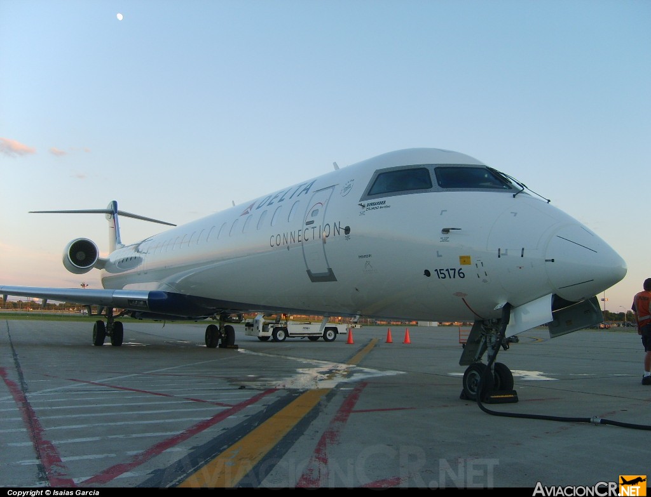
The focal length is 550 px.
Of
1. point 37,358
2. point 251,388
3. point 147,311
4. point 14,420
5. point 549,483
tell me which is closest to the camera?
point 549,483

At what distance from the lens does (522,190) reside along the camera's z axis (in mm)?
7363

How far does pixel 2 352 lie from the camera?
592 inches

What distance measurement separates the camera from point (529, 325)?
6305 mm

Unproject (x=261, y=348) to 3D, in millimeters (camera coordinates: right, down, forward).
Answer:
(-2318, 3622, 19828)

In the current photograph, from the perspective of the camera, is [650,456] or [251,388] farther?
[251,388]

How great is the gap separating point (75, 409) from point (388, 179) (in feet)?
16.8

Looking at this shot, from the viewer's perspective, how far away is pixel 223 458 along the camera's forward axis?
4.22 m

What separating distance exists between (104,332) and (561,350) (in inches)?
625

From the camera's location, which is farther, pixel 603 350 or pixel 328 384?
pixel 603 350

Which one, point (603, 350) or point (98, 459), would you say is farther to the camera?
point (603, 350)

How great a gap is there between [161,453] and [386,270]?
4044 millimetres

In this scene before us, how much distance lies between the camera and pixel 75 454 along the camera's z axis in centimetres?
434

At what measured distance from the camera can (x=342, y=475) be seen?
3.77 metres

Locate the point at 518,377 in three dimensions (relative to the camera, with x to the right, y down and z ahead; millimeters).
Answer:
(3617, 2431, 10242)

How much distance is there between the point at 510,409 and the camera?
22.0 ft

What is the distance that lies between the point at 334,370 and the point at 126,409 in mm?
5777

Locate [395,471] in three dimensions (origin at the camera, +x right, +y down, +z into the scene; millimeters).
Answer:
(491, 1580, 3857)

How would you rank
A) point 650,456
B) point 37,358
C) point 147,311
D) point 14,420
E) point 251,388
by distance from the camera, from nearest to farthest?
1. point 650,456
2. point 14,420
3. point 251,388
4. point 37,358
5. point 147,311

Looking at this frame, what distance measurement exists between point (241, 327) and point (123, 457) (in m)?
45.7

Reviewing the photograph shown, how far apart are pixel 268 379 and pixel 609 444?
6105 mm

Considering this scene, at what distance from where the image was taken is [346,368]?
12062mm

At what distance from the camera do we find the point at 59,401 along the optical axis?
696cm
